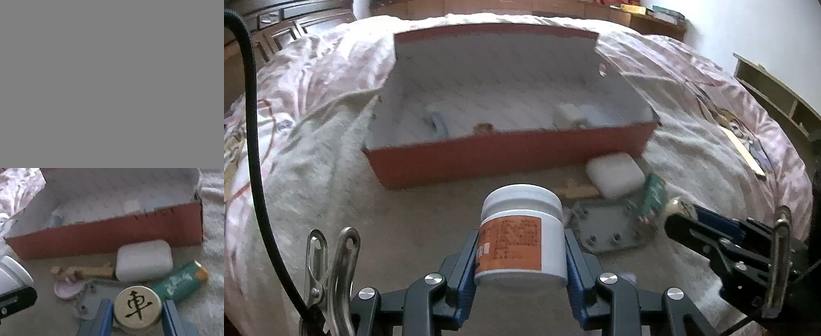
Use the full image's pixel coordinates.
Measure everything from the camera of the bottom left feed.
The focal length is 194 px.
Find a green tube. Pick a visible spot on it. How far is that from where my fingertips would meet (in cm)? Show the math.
Where the fingertips would meet: at (136, 309), depth ≈ 12.9 cm
Green tube: at (180, 284), depth ≈ 16.1 cm
Ahead = object depth - fingertip depth = 16.1 - 12.9 = 3.2 cm
Right of the fingertips ≈ 3.7 cm
Down from the fingertips ≈ -1.2 cm
Distance = √(ahead² + right² + down²) = √(3.2² + 3.7² + (-1.2)²) = 5.0 cm
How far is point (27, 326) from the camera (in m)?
0.185
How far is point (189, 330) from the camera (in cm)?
8.8
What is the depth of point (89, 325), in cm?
9.2
